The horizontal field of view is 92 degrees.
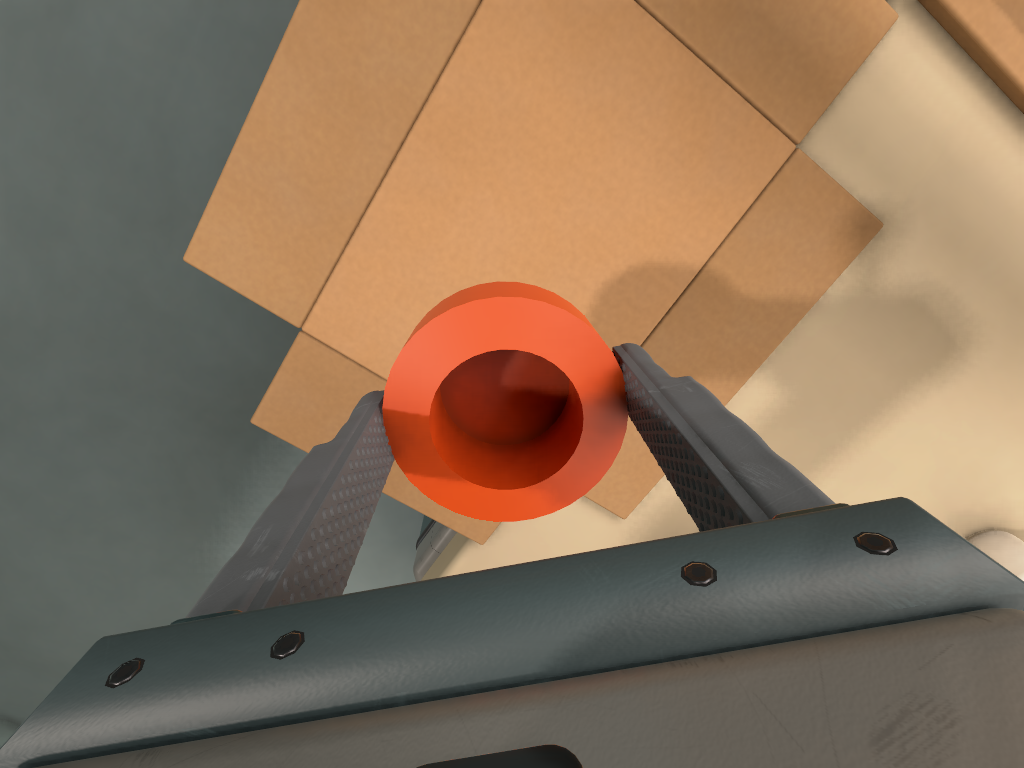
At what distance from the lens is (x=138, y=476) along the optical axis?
1.24 meters

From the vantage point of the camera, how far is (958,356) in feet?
1.32

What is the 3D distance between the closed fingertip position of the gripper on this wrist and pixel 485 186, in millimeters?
190

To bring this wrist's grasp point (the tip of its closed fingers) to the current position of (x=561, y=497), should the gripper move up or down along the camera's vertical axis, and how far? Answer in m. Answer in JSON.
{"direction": "down", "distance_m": 0.042}

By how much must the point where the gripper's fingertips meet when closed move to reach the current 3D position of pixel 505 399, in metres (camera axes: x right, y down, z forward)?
(0.000, 0.003, 0.016)

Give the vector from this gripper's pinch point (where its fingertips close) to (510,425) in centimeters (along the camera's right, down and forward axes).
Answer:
(0.3, 1.5, 2.1)

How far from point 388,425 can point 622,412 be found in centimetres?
8.9

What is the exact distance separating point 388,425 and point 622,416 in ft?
0.29

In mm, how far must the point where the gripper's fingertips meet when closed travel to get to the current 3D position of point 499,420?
23

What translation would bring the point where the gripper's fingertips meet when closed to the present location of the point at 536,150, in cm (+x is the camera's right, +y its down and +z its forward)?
(2.0, -16.0, 12.2)

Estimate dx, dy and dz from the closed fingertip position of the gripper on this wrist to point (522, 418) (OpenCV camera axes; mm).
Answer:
(8, 12, 20)

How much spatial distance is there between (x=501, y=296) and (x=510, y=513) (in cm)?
8.9

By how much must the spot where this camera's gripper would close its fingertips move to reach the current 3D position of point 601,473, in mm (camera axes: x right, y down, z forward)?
(39, 32, -8)

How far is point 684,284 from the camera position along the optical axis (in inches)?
14.39

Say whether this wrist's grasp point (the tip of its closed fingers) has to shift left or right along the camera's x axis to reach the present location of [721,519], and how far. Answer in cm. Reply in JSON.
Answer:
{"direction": "right", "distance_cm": 4.9}

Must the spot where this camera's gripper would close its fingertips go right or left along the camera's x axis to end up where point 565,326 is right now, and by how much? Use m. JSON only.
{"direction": "right", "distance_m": 0.022}

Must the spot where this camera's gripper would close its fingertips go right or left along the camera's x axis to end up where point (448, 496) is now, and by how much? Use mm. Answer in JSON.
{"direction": "left", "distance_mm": 22}

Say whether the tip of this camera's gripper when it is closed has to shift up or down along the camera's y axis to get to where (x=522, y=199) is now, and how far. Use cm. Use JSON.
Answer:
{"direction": "up", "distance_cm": 13.1}

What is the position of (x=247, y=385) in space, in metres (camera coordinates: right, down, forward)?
(-0.619, 0.004, 1.164)

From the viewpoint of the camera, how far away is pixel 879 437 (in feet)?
1.40
